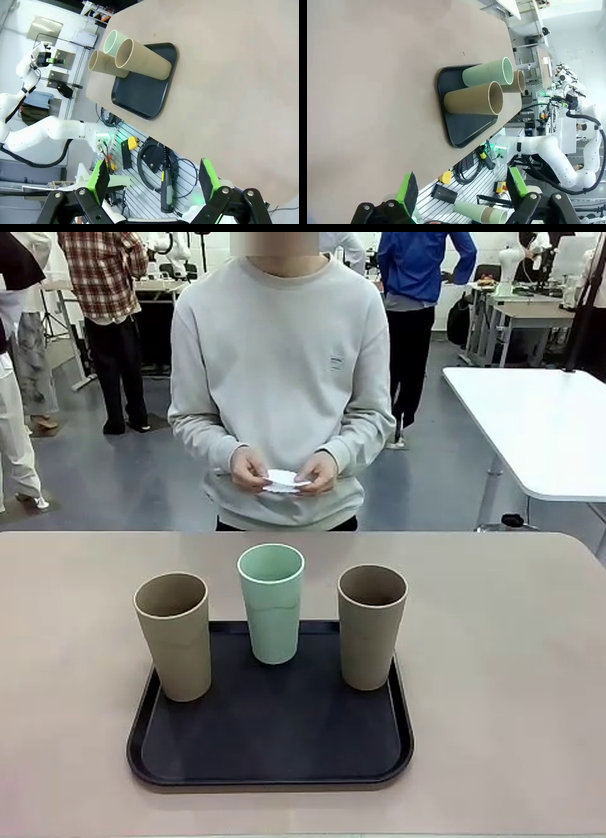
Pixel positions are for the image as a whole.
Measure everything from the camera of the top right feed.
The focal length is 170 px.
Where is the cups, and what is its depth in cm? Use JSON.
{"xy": [475, 98], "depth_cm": 41.8}
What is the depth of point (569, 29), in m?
3.579
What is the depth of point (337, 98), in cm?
27.5
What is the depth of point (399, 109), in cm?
39.0
